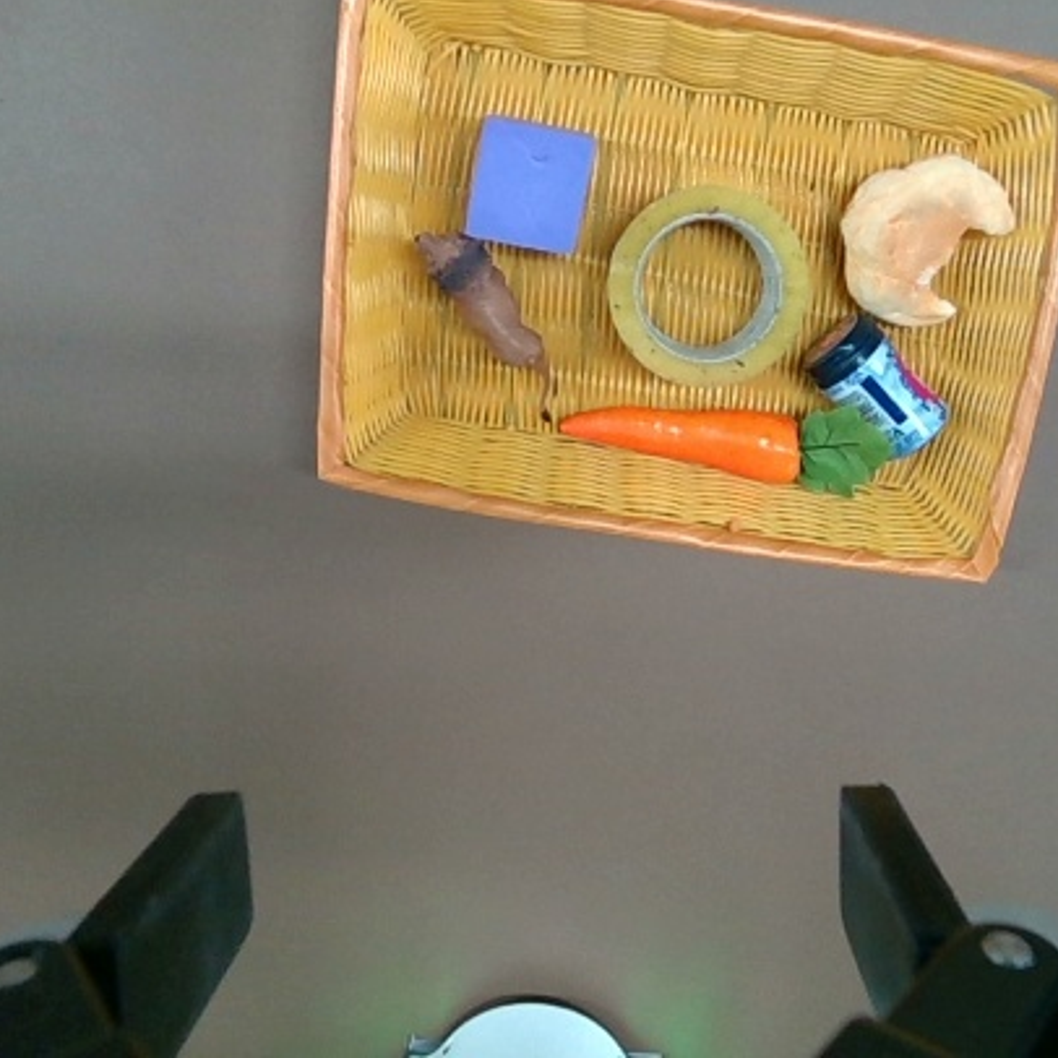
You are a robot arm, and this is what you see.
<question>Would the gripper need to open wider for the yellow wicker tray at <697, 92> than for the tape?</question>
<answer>Yes.</answer>
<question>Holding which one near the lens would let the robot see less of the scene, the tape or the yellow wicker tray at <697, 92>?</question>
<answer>The yellow wicker tray.</answer>
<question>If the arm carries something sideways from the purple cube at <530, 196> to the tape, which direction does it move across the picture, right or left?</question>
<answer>Right.</answer>
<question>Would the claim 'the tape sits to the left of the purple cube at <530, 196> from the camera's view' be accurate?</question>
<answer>No.</answer>
